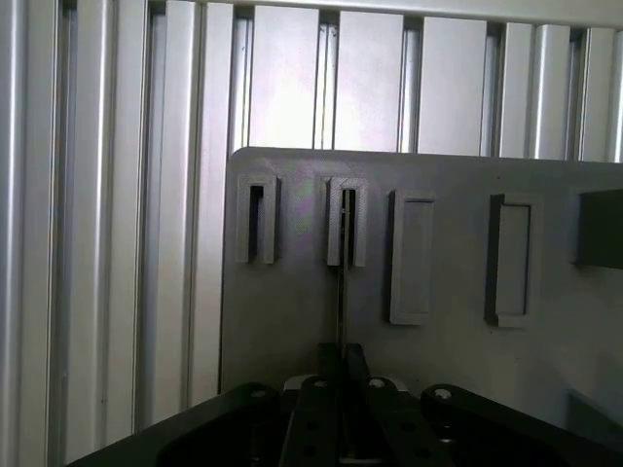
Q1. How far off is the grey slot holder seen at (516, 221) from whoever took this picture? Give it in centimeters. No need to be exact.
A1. 17 centimeters

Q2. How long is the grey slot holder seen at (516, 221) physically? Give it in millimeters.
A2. 58 millimeters

